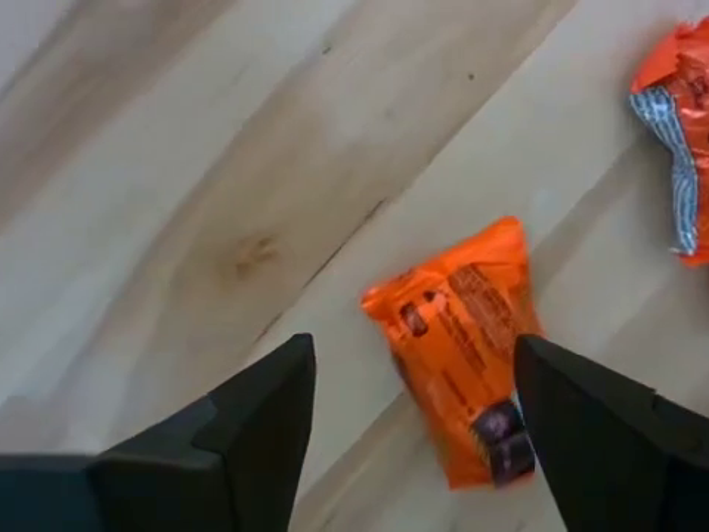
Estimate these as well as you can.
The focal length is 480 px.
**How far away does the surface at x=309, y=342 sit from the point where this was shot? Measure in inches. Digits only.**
4.0

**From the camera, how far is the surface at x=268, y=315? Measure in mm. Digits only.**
136

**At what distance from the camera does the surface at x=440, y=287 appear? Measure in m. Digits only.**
0.129

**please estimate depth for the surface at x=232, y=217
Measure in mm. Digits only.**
126

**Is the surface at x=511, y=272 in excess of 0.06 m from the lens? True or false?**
True.

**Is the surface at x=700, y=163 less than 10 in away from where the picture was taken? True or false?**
True.

